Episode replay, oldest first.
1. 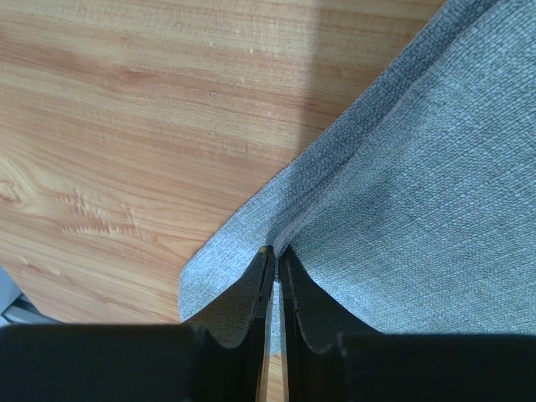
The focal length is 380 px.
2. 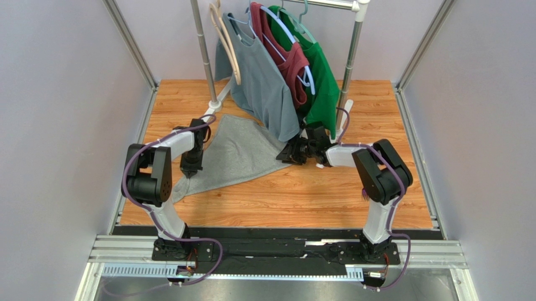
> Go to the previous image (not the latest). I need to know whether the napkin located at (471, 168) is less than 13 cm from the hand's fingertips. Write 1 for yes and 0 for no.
1
